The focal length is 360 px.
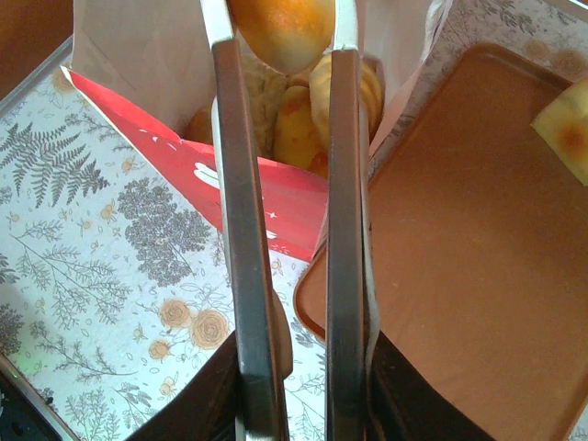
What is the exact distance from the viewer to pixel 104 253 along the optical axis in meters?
0.391

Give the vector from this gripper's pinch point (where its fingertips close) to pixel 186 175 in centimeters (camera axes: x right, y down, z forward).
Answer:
(-6.2, -5.9, 10.1)

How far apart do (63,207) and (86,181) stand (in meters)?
0.039

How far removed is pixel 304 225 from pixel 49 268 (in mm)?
331

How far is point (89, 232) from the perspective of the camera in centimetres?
39.8

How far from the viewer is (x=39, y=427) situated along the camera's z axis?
1.131 ft

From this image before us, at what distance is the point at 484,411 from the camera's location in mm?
324

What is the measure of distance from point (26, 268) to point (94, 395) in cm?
16.1

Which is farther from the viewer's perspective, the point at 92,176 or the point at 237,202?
the point at 92,176

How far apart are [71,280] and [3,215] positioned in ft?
0.398

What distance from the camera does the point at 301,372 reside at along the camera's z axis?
0.347 metres

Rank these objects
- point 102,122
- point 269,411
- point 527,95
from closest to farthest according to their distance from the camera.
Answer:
point 269,411 < point 527,95 < point 102,122

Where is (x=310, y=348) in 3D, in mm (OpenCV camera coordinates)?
(14, 123, 352)

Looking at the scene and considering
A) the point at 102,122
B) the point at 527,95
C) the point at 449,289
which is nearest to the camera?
the point at 449,289

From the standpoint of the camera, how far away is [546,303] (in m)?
0.342

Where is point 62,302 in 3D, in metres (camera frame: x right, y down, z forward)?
(-0.250, 0.085, 0.381)

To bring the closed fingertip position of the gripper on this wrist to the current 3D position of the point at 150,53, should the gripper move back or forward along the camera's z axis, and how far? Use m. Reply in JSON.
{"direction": "forward", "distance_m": 0.095}

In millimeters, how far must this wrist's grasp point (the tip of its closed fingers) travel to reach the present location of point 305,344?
271

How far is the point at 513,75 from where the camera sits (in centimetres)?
40.0

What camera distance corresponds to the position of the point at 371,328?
0.077m

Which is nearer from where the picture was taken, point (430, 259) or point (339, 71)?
point (339, 71)

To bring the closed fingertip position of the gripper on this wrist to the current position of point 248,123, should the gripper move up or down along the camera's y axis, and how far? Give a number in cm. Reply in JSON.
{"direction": "up", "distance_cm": 5.6}

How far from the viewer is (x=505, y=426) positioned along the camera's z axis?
0.320m

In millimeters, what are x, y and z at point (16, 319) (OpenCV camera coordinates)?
(-300, 102, 380)

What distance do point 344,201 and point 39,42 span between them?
23.56 inches

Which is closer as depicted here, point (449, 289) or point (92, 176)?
point (449, 289)

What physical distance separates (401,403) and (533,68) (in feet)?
1.543
